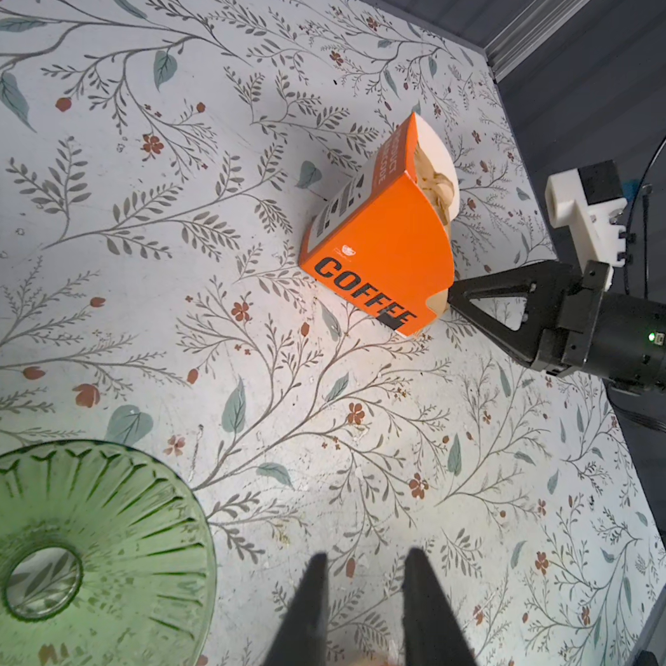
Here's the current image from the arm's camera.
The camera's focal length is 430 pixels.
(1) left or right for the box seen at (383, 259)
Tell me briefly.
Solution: Right, no doubt.
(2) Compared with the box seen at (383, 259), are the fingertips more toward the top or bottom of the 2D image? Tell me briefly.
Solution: The fingertips are nearer the bottom of the 2D image than the box seen at (383, 259).
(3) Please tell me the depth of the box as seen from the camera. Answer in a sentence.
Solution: It's about 0.291 m away.
